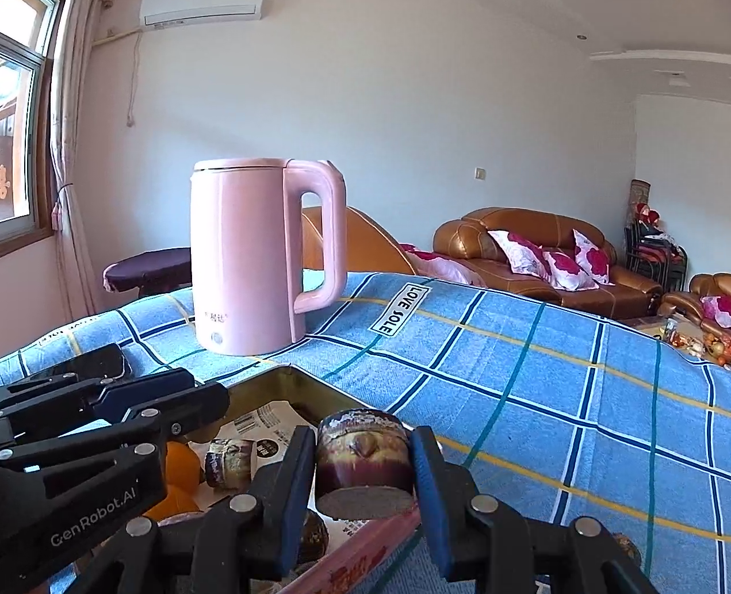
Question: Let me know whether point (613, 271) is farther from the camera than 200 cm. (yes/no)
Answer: yes

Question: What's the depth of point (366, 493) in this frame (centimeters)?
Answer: 9.1 cm

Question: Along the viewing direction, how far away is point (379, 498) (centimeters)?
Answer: 9.3 cm

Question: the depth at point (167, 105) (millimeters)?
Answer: 1720 mm

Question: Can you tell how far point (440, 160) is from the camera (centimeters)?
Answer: 245.4 cm

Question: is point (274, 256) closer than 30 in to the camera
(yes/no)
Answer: yes

